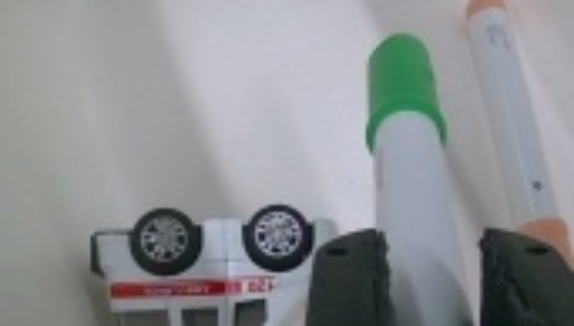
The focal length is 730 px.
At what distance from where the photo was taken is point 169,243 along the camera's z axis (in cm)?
19.2

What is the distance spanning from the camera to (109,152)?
243mm

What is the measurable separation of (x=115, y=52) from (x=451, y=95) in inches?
4.51

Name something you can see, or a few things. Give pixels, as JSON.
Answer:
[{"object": "green marker", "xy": [424, 277]}]

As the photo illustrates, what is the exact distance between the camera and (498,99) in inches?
9.62

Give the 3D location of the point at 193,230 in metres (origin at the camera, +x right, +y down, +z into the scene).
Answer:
(-0.024, 0.018, 0.192)

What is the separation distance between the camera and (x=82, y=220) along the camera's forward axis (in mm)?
230

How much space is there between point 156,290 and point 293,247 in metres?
0.037

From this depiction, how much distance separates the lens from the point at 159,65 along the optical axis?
0.255m

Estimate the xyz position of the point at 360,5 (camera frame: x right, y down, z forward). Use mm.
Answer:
(27, -56, 268)

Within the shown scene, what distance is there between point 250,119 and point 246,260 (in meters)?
0.071

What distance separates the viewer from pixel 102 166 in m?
0.241

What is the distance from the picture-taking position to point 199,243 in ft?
0.626

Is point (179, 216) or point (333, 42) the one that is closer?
point (179, 216)

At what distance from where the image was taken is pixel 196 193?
23.6 centimetres

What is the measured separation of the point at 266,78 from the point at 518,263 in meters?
0.174
